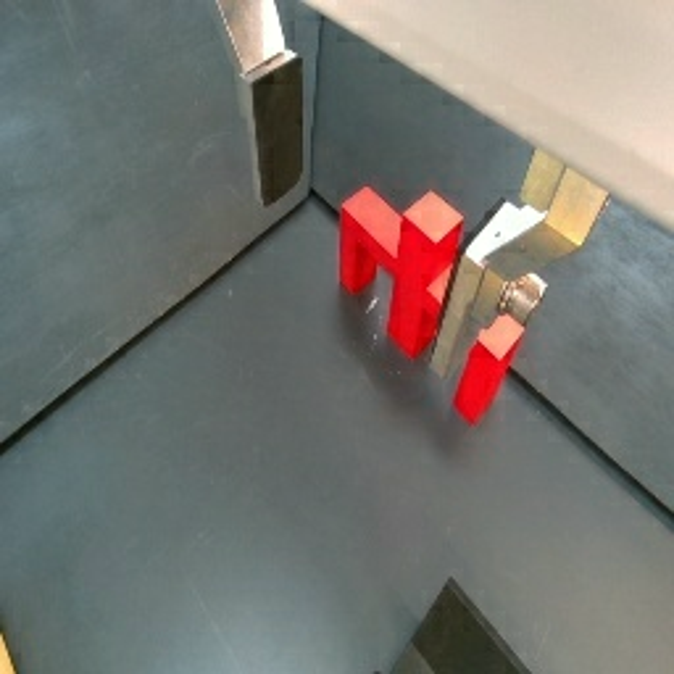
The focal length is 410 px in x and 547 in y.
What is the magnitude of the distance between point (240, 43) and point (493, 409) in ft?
0.935

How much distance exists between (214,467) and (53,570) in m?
0.113

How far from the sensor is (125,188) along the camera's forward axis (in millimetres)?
343

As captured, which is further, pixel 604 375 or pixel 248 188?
pixel 248 188

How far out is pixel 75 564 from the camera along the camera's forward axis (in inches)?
10.74

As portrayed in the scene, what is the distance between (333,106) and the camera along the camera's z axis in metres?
0.429

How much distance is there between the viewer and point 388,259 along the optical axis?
1.053 feet

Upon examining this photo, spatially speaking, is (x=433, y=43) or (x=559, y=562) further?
(x=559, y=562)

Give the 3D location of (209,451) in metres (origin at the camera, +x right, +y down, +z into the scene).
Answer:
(-0.091, 0.063, 0.312)

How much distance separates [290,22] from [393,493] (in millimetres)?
360

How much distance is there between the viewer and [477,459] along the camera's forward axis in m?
0.311

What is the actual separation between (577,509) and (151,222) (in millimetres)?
377

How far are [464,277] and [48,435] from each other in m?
0.334

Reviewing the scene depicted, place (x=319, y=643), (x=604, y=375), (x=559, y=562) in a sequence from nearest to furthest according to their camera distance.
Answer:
(x=319, y=643) < (x=559, y=562) < (x=604, y=375)

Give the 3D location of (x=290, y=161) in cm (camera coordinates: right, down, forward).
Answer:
(-1.3, -4.7, 14.4)

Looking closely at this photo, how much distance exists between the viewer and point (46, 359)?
1.044 ft

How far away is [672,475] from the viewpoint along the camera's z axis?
0.932ft

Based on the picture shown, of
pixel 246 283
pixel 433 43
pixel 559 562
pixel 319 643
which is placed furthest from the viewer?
pixel 246 283

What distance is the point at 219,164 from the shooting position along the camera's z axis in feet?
1.267

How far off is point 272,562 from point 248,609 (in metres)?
0.026

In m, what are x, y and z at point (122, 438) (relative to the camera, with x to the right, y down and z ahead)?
(-0.160, 0.057, 0.316)

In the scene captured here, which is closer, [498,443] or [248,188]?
[498,443]

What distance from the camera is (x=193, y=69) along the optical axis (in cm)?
36.9
